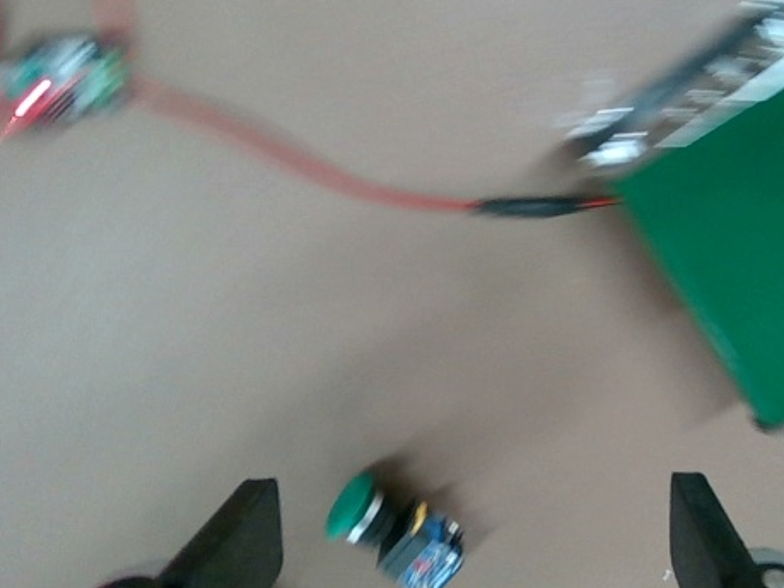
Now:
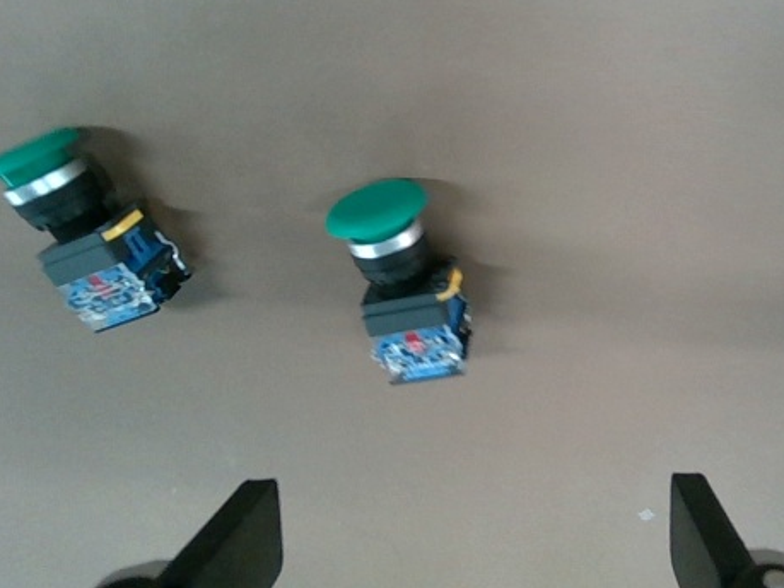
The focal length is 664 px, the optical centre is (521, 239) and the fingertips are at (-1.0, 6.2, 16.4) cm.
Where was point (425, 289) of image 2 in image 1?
[405, 529]
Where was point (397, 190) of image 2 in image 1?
[354, 485]
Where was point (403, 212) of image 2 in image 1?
[361, 497]
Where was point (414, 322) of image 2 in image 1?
[413, 553]
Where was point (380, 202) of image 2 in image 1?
[348, 499]
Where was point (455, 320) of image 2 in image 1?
[439, 535]
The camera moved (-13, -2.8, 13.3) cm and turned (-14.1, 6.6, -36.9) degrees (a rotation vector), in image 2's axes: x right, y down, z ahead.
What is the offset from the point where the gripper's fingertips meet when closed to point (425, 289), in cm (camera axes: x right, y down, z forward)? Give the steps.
Same point in image 1: (405, 529)
Lens distortion: small
Corrected for the turn = (405, 529) rotated by (14.1, -6.6, 36.9) degrees = (238, 222)
Parallax in x = 238 - 425 = -187 px
Pixels from centre = 238 - 521 = -283 px
Depth = (focal length * move right - pixels from centre * move ahead) / parallax = (664 * (-13) - (-283) * 13.3) / (-187) = (-8632 - (-3763.9)) / (-187) = -4868.1 / (-187) = 26.0 cm
Right of the camera = (x - centre x) * depth / focal length = (425 - 521) * 26.0 / 664 = -3.8 cm
Down from the camera = (y - centre y) * depth / focal length = (289 - 239) * 26.0 / 664 = 2.0 cm
From the fingertips = (right, down, depth) - fingertips = (-3.8, 2.0, 26.0) - (-1.0, 6.2, 16.4) = (-2.8, -4.2, 9.6) cm
Between the fingers? no
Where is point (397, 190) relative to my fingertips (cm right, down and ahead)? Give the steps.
Same point in image 1: (354, 485)
Lens distortion: small
Corrected for the turn = (354, 485) rotated by (14.1, -6.6, 36.9) degrees = (216, 157)
Parallax in x = 216 - 397 = -181 px
Pixels from centre = 216 - 521 = -305 px
Depth = (focal length * move right - pixels from centre * move ahead) / parallax = (664 * (-13) - (-305) * 13.3) / (-181) = (-8632 - (-4056.5)) / (-181) = -4575.5 / (-181) = 25.3 cm
Right of the camera = (x - centre x) * depth / focal length = (397 - 521) * 25.3 / 664 = -4.7 cm
Down from the camera = (y - centre y) * depth / focal length = (190 - 239) * 25.3 / 664 = -1.9 cm
From the fingertips = (right, down, depth) - fingertips = (-4.7, -1.9, 25.3) - (-1.0, 6.2, 16.4) = (-3.7, -8.1, 8.9) cm
Between the fingers? no
